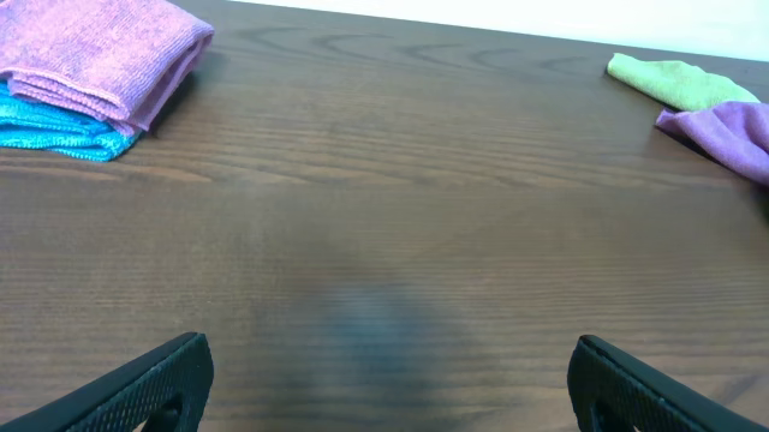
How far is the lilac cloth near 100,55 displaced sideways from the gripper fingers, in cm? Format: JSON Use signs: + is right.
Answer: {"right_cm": -21.0}
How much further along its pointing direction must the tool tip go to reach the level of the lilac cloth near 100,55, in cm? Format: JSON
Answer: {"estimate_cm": 23.4}
